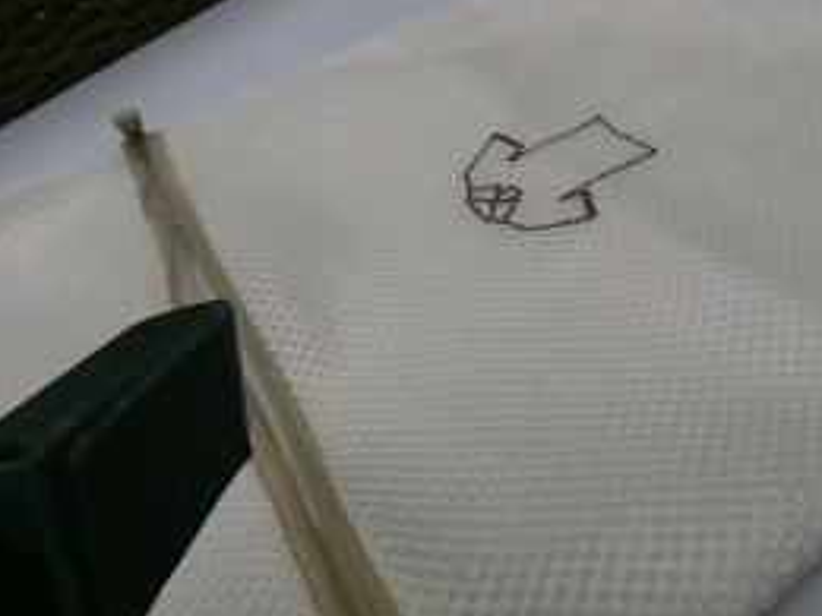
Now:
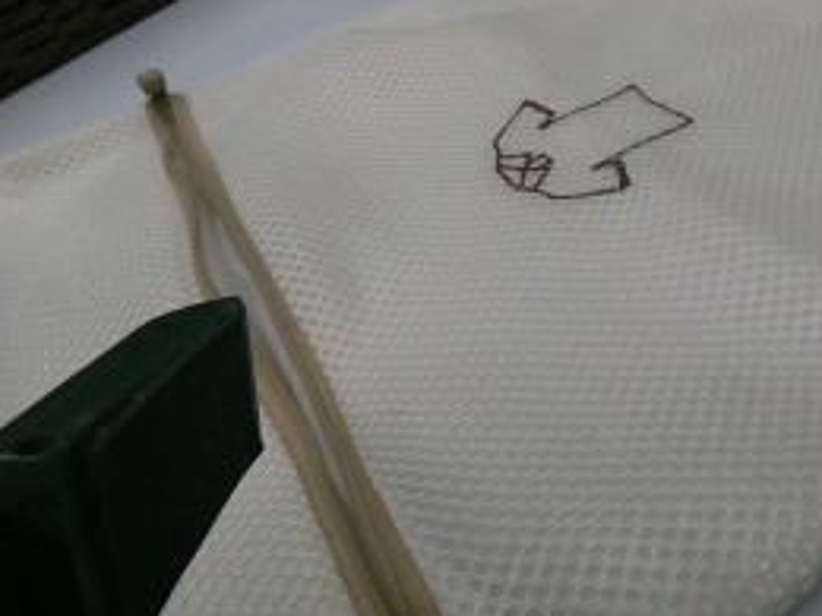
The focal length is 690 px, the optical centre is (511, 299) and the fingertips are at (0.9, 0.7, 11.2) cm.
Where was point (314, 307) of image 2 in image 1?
[289, 342]
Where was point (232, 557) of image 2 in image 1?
[208, 592]
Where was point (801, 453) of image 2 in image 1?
[760, 473]
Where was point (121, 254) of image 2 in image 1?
[98, 293]
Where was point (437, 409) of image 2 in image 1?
[410, 439]
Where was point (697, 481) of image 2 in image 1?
[661, 504]
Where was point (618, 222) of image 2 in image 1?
[585, 251]
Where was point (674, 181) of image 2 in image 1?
[639, 210]
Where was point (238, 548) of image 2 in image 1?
[215, 582]
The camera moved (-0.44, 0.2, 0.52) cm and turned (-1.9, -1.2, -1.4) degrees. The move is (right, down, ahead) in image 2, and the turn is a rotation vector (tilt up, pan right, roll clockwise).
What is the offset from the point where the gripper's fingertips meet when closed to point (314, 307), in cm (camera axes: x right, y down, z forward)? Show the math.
Match in image 1: (289, 342)
Lens distortion: small
Without the rotation = (289, 342) rotated by (1.9, 1.2, 1.4) degrees = (304, 314)
Parallax in x = 304 - 314 = -10 px
Pixels from centre = 304 - 511 = -207 px
Depth = (focal length * move right - pixels from centre * move ahead) / parallax = (690 * (-0.44) - (-207) * 0.52) / (-10) = (-303.6 - (-107.64)) / (-10) = -195.96 / (-10) = 19.6 cm
Right of the camera = (x - centre x) * depth / focal length = (314 - 511) * 19.6 / 690 = -5.6 cm
Down from the camera = (y - centre y) * depth / focal length = (307 - 299) * 19.6 / 690 = 0.2 cm
From the fingertips = (right, down, depth) - fingertips = (-5.6, 0.2, 19.6) - (0.9, 0.7, 11.2) = (-6.5, -0.5, 8.4) cm
If I closed now, would that point be between the fingertips? no
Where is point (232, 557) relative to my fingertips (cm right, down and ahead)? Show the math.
Match in image 1: (208, 592)
Lens distortion: small
Without the rotation = (208, 592) rotated by (1.9, 1.2, 1.4) degrees = (222, 556)
Parallax in x = 222 - 232 = -10 px
Pixels from centre = 222 - 511 = -289 px
Depth = (focal length * move right - pixels from centre * move ahead) / parallax = (690 * (-0.44) - (-289) * 0.52) / (-10) = (-303.6 - (-150.28)) / (-10) = -153.32 / (-10) = 15.3 cm
Right of the camera = (x - centre x) * depth / focal length = (232 - 511) * 15.3 / 690 = -6.2 cm
Down from the camera = (y - centre y) * depth / focal length = (557 - 299) * 15.3 / 690 = 5.7 cm
From the fingertips = (right, down, depth) - fingertips = (-6.2, 5.7, 15.3) - (0.9, 0.7, 11.2) = (-7.1, 5.0, 4.1) cm
If I closed now, would that point be between the fingertips? no
